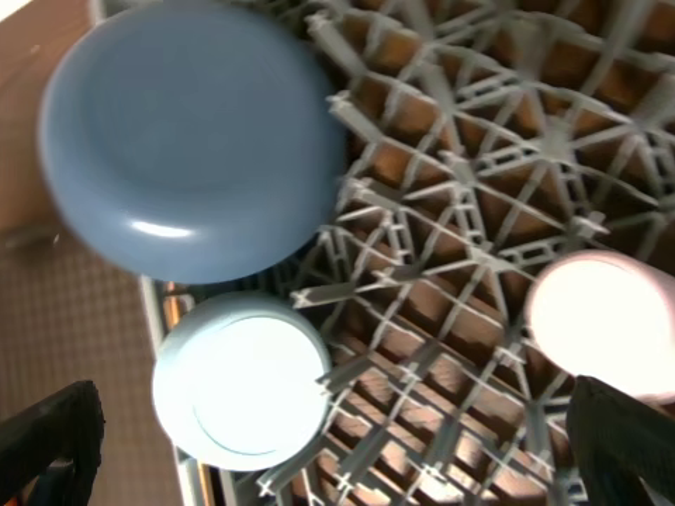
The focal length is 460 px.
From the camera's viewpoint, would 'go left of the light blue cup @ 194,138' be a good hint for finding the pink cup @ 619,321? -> no
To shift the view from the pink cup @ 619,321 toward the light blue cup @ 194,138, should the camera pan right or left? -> left
